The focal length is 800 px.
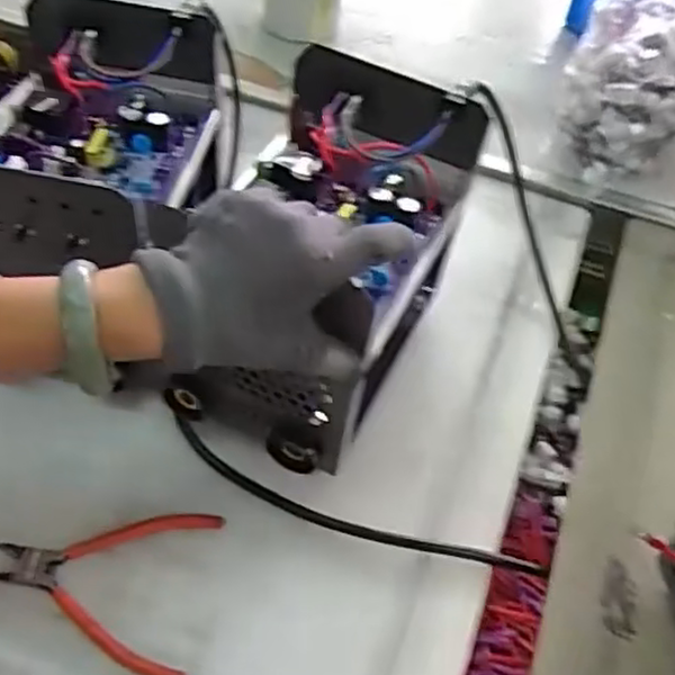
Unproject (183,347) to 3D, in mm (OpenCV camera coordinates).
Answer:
(-81, 5, 419)

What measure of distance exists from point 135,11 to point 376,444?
0.386 m

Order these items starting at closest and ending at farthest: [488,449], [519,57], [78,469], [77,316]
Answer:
[77,316]
[78,469]
[488,449]
[519,57]

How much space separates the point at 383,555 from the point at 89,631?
199mm

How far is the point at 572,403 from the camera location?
705mm

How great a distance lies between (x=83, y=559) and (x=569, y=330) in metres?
0.471

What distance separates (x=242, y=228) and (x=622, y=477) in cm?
38.0

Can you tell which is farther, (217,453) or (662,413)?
(662,413)

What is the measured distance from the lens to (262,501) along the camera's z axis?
1.867 ft

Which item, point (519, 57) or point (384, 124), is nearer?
point (384, 124)

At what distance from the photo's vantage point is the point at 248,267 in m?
0.424

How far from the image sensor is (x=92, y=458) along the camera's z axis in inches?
22.91

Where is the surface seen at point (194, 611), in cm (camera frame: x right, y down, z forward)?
(-9.3, 17.8, 51.5)

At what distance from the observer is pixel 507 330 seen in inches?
27.94

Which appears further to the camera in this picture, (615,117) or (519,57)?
(519,57)

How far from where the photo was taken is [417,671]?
509 millimetres

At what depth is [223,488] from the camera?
573mm

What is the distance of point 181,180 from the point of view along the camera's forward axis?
2.089 feet

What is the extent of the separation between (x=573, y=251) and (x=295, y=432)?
0.375 meters

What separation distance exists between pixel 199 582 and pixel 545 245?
0.463 metres

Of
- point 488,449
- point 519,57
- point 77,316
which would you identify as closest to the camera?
point 77,316

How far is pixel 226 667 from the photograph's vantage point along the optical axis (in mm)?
497

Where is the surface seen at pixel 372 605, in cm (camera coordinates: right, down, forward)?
(2.3, 17.8, 53.2)
